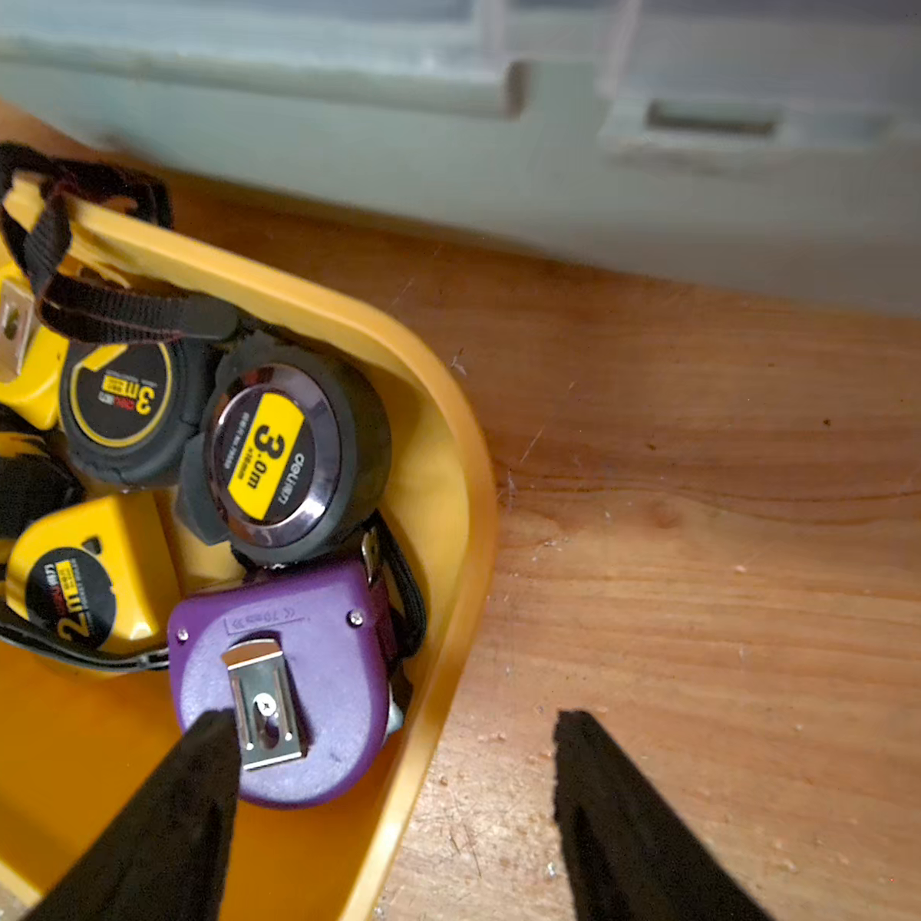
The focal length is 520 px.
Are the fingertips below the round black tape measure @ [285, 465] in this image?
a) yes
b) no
a
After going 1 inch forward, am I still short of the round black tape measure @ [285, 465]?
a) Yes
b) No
a
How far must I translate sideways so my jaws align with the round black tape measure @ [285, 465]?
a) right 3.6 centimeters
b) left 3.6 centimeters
b
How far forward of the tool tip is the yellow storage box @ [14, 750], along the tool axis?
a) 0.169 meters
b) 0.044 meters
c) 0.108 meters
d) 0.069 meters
b
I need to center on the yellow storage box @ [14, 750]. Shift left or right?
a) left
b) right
a
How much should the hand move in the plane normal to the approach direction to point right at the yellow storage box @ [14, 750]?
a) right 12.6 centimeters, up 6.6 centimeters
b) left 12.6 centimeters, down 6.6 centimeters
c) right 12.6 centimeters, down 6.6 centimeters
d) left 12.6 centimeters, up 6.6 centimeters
b
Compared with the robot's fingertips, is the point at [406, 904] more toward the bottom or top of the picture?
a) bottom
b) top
a
